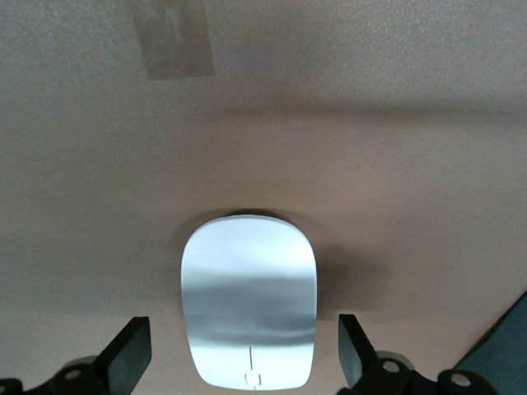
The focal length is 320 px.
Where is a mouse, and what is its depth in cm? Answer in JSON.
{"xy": [249, 265], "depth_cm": 13.3}
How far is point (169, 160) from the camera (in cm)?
12.5
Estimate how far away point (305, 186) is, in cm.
12.9
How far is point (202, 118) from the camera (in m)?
0.12
